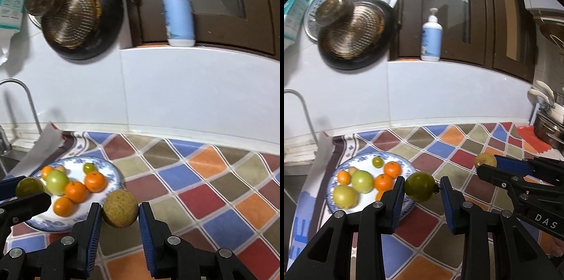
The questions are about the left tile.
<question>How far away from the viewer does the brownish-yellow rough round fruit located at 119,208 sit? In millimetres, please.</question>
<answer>Maybe 111 mm.</answer>
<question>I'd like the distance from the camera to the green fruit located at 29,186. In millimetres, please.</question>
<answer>It's about 140 mm away.</answer>
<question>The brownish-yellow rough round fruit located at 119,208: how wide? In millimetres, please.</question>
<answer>24 mm, roughly.</answer>
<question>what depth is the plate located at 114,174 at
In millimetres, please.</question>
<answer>Looks like 350 mm.</answer>
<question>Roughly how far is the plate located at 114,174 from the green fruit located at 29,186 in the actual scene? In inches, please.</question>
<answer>I get 9 in.</answer>
